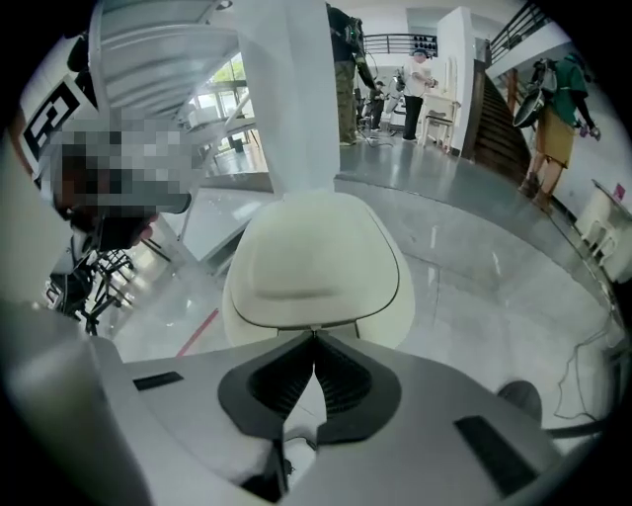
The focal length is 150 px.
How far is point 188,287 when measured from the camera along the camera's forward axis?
0.69 metres

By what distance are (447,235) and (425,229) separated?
0.10 meters

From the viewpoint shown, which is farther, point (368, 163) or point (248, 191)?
point (248, 191)

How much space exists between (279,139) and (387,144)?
5.294ft

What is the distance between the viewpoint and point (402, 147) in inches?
50.45

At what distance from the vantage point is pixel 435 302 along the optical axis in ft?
1.58

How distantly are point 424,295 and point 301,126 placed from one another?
0.76 meters

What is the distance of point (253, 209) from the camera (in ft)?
2.61

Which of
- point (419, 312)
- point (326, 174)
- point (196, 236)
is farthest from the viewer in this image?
point (196, 236)

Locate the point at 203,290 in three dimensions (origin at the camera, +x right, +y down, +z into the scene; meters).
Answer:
(-0.604, 0.196, 0.666)

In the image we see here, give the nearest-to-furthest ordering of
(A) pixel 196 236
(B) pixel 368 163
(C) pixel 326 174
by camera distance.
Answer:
(C) pixel 326 174 → (A) pixel 196 236 → (B) pixel 368 163

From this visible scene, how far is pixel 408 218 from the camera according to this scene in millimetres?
555

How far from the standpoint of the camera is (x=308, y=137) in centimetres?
41.4

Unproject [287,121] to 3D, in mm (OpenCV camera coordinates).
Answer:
(-92, -419, 371)

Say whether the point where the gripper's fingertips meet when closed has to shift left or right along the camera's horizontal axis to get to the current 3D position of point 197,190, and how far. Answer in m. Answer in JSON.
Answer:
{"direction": "left", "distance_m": 0.412}

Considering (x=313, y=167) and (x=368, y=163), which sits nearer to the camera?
(x=313, y=167)

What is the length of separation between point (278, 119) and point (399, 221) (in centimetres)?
60.9

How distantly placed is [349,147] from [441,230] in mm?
1198

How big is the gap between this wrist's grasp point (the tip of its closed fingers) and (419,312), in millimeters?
563

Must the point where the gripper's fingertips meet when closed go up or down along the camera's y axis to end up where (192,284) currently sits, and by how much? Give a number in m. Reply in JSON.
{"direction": "down", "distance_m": 0.126}

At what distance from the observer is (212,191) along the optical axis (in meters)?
1.21

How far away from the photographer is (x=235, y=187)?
3.603ft

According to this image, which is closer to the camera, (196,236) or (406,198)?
(406,198)

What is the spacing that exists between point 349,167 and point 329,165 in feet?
0.76

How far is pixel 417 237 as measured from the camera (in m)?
0.58

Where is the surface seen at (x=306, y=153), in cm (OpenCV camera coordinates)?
(-3.5, -33.4, 43.9)

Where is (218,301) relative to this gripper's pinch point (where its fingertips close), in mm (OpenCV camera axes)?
(-462, 179, 505)
